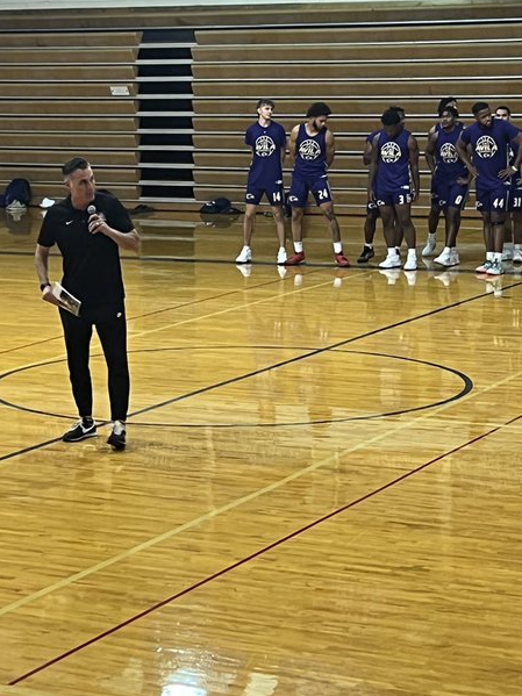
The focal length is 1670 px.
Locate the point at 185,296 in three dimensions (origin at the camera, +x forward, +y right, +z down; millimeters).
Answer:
(15373, -697, -472)

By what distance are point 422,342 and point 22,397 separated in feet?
11.4

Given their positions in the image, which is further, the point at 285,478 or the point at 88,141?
the point at 88,141

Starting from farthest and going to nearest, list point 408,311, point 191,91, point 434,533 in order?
point 191,91
point 408,311
point 434,533

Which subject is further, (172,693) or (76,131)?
(76,131)

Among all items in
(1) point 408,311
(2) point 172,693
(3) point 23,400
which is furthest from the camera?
(1) point 408,311

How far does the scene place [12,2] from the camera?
83.9 ft

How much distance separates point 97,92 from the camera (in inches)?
963

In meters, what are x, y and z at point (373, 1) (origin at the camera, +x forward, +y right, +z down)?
(23.06, 1.55, -4.77)

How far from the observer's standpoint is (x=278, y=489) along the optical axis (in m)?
8.28

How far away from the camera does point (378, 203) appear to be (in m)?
17.1

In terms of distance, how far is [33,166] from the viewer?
25072mm

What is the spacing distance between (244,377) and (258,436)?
181 cm

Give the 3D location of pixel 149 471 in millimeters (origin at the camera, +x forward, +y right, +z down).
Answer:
(8658, -580, 640)

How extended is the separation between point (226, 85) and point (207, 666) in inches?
729

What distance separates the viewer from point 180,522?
766 centimetres

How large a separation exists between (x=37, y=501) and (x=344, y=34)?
51.6 feet

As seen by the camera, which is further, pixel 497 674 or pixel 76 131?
pixel 76 131

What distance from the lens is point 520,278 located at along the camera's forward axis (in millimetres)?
16633

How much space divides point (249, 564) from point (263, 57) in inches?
670

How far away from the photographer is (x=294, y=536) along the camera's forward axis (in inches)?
292

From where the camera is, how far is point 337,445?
924cm

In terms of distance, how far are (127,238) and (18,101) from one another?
1689cm
